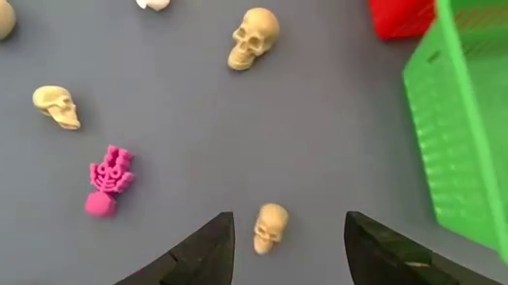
With the gripper as reference, the green basket at (490, 71) sits to the right.
Measured at the fingertips, my distance to the small cream skull at (256, 34) is 103 millimeters.
The axial distance from the jaws to the green basket at (490, 71) is 97 millimeters.
